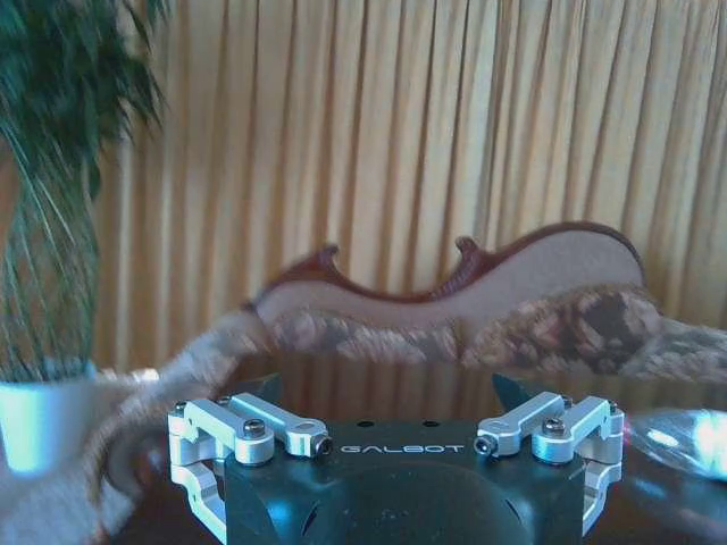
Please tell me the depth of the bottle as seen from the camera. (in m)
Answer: about 0.43 m
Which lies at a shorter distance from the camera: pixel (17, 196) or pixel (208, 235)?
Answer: pixel (17, 196)
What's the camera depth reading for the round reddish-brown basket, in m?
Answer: no round reddish-brown basket in this image
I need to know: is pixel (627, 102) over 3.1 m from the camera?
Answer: no
